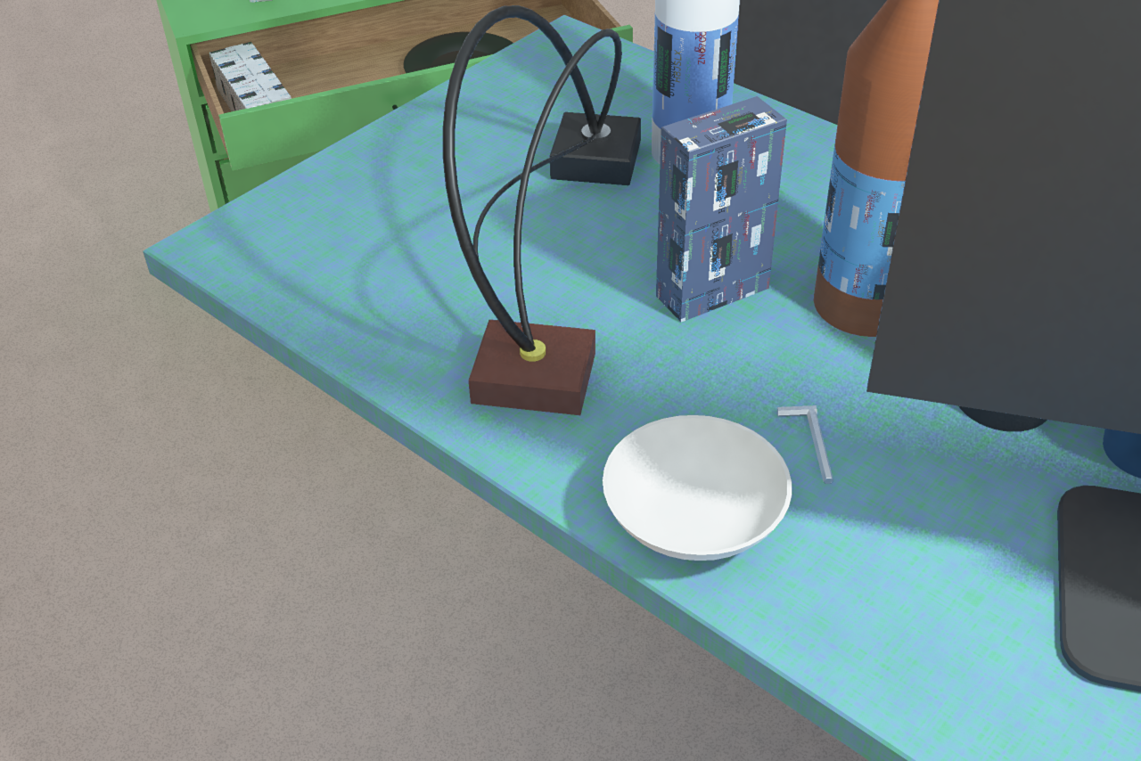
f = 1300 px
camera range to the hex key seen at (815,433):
39 inches.
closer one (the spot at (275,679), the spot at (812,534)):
The spot at (812,534).
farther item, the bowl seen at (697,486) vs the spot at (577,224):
The spot at (577,224).
